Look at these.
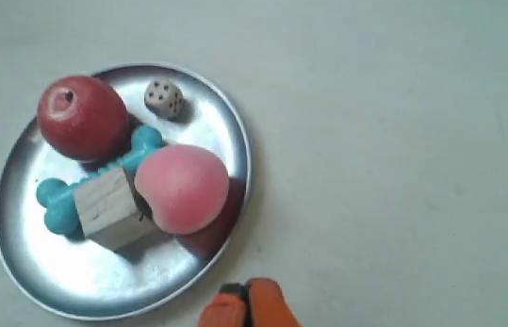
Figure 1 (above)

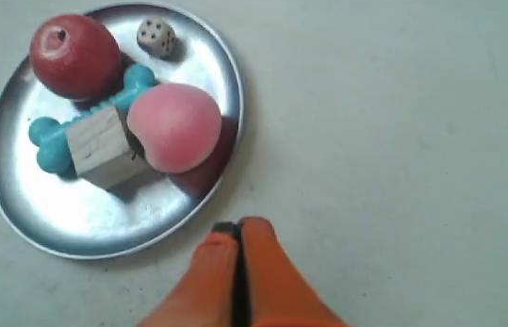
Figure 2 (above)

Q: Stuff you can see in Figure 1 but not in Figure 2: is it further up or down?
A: up
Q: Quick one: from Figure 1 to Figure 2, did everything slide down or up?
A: up
